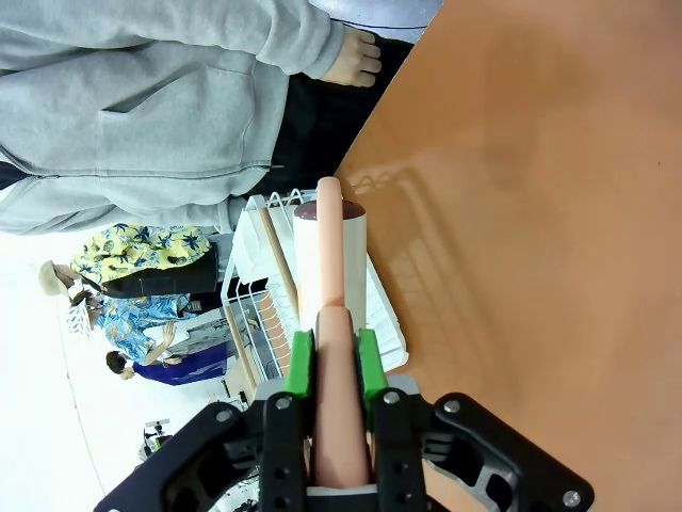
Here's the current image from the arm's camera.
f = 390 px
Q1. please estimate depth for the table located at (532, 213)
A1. 13.3 in

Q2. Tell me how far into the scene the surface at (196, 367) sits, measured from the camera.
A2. 166.2 in

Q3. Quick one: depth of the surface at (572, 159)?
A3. 11.3 in

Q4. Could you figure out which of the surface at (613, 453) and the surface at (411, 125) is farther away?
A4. The surface at (411, 125)

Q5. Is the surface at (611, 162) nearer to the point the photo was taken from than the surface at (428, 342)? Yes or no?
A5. Yes

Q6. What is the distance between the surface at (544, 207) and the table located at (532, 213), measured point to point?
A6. 0.6 in

